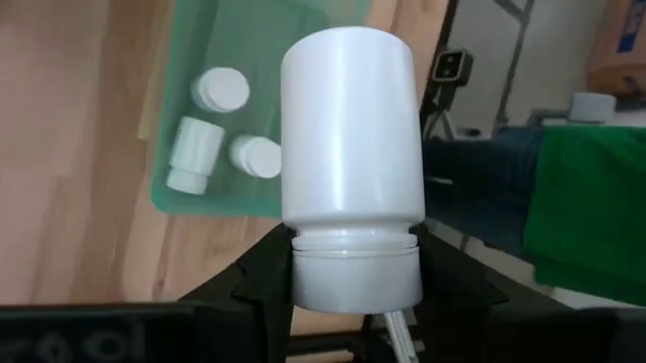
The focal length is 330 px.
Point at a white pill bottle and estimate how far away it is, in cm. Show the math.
Pixel: (353, 182)
Endpoints: (351, 27), (354, 312)
Apparent size = √((354 - 351)² + (312 - 27)²) = 285 px
Real size ≈ 7.6 cm
Distance = focal length × real size / apparent size = 330 × 7.6 / 285 = 8.8 cm
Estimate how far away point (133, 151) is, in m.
0.32
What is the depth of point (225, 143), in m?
0.36
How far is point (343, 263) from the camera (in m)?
0.08
